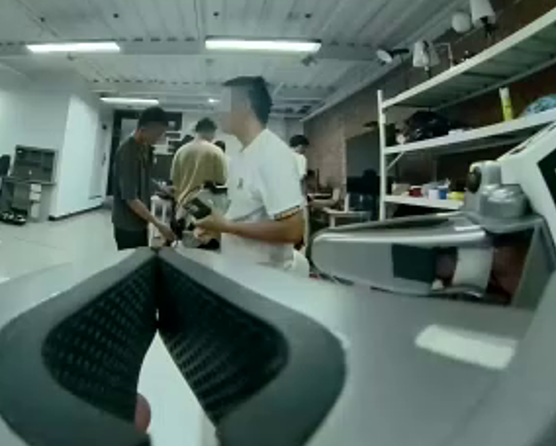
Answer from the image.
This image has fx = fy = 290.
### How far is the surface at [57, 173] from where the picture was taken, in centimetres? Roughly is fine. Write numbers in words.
four hundred twenty-seven centimetres

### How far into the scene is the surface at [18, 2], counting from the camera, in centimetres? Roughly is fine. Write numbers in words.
one hundred seventy centimetres

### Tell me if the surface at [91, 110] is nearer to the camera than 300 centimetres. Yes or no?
no

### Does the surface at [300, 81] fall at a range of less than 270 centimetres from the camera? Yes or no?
no

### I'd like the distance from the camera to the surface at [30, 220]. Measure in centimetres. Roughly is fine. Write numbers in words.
four hundred twenty-one centimetres

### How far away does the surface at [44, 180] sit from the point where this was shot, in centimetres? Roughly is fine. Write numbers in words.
four hundred twenty-two centimetres

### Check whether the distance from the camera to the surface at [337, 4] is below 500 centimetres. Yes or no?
yes

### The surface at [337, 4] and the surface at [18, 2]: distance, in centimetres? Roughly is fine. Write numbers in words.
three hundred sixty-three centimetres

